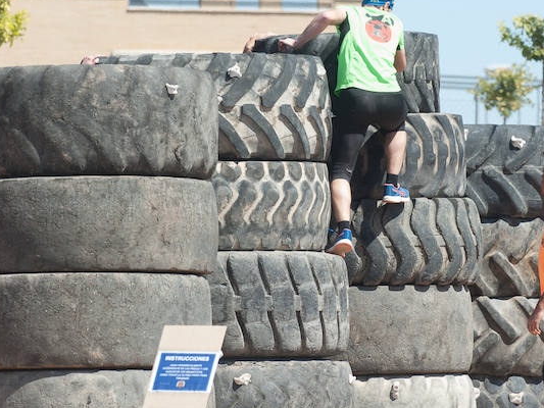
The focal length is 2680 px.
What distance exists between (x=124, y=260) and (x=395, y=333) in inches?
119

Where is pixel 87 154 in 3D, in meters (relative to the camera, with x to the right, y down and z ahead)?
(-0.85, -0.23, 12.29)

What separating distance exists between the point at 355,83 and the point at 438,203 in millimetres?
954

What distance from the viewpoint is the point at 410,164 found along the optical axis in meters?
15.2

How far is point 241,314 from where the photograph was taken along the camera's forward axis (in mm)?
13683

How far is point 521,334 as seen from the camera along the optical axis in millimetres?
16172

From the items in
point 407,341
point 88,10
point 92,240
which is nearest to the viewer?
point 92,240

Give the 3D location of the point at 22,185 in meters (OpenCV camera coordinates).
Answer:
(-1.15, -0.09, 12.35)

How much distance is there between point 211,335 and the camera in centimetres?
1118

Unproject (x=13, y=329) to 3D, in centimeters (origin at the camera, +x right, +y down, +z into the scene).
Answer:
(-118, 58, 1223)

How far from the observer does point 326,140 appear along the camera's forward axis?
47.5 ft

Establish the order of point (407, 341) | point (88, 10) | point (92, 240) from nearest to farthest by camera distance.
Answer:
point (92, 240) < point (407, 341) < point (88, 10)

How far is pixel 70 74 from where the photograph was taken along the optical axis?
12.4 m

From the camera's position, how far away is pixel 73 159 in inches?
484

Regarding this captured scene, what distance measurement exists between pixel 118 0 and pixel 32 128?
4927 cm

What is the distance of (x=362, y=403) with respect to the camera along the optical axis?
14822 millimetres

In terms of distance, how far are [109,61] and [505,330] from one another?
3.13 meters

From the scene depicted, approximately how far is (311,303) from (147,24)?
158 ft

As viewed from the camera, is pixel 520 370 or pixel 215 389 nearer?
pixel 215 389

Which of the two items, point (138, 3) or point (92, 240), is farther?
point (138, 3)

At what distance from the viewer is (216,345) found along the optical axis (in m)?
11.1

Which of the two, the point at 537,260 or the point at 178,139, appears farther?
the point at 537,260

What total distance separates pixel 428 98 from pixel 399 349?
193 cm
